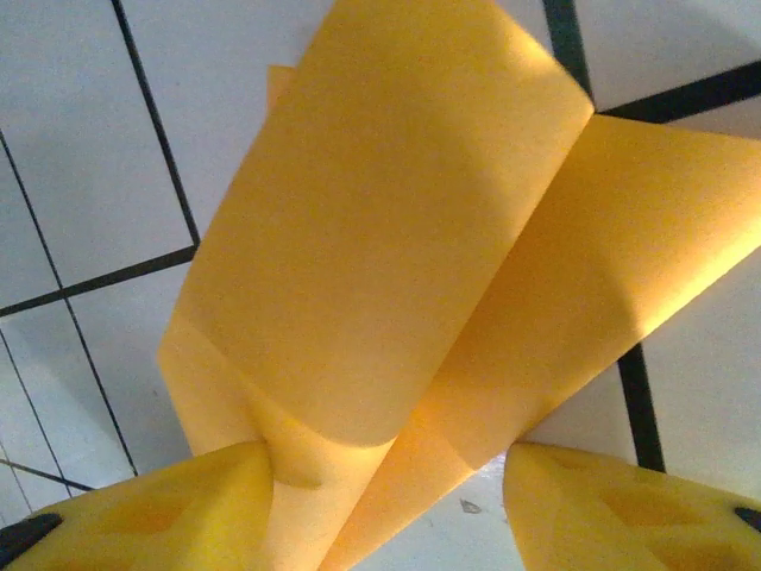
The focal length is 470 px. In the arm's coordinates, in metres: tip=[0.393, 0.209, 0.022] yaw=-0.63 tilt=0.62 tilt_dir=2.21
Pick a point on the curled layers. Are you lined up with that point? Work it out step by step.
Curled layers: pixel (381, 238)
Going straight down, the gripper lands at: (392, 462)
Offset right in the image ≈ 0.002 m
Offset up in the image ≈ 0.046 m
Image right, in the arm's axes = (cos(yaw), sin(yaw)) = (cos(-0.63), sin(-0.63)) = (0.808, -0.589)
Image up, in the arm's axes = (-sin(yaw), cos(yaw)) = (0.589, 0.808)
Move = offset right × image right + offset up × image up = 0.002 × (0.808, -0.589) + 0.046 × (0.589, 0.808) = (0.029, 0.036) m
Target = tip + move = (0.393, 0.209) + (0.029, 0.036) = (0.422, 0.245) m
Length of the move = √(0.029² + 0.036²) = 0.046 m
Lined up (within 0.02 m)? 0.046 ≥ 0.02, so no
